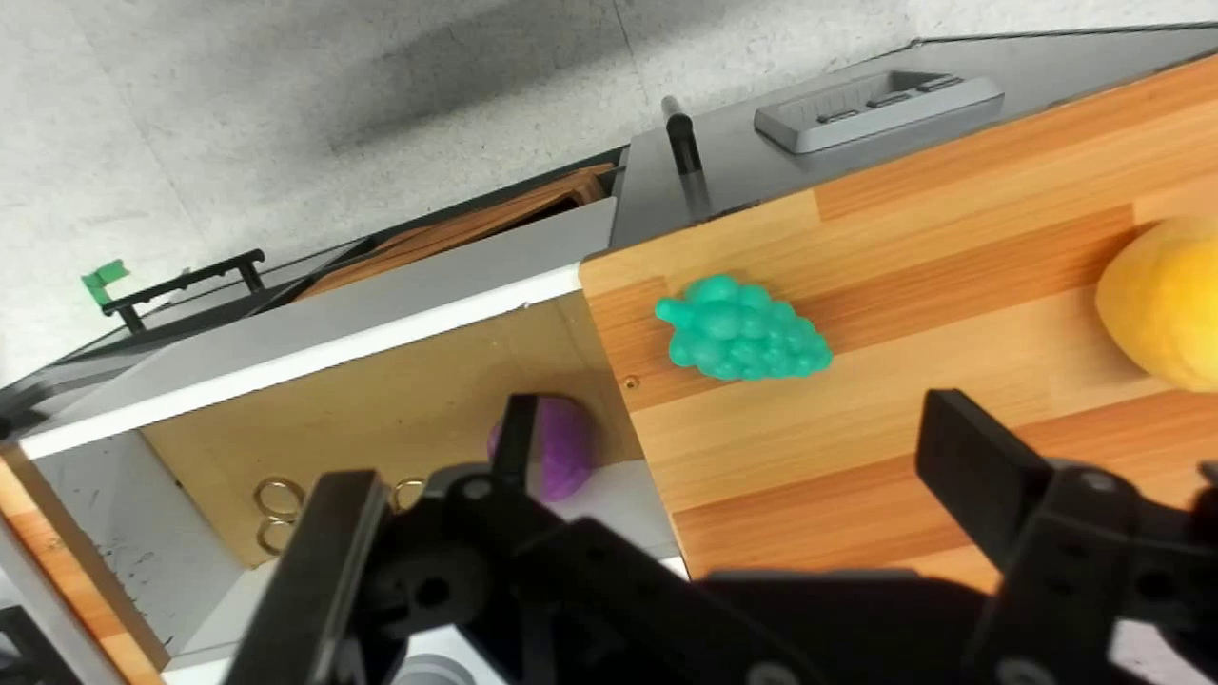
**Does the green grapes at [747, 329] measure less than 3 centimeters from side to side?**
No.

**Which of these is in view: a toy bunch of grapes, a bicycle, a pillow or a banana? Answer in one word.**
Grapes

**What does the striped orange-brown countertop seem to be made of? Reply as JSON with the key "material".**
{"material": "wood"}

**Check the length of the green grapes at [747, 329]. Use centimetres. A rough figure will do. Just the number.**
6

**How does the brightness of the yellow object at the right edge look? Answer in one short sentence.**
It looks brightly lit, with a washed-out patch on it.

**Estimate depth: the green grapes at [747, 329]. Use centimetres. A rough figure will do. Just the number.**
28

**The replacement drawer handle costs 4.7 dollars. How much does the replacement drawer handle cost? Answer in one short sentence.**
The replacement drawer handle costs 4.7 dollars.

